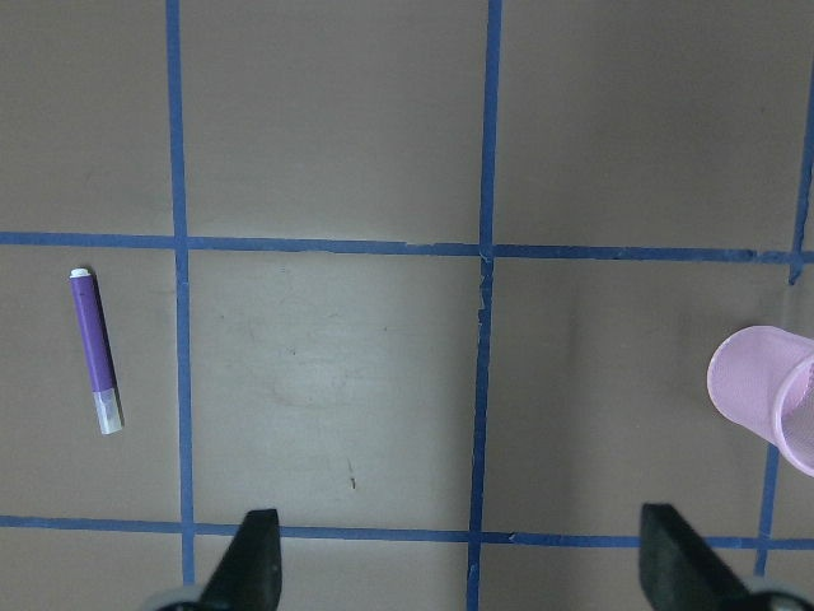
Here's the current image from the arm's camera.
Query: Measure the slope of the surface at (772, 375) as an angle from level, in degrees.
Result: 86
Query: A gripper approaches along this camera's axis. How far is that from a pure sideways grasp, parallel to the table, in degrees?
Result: 82
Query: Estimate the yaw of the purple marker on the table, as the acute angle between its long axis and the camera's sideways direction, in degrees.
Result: 83
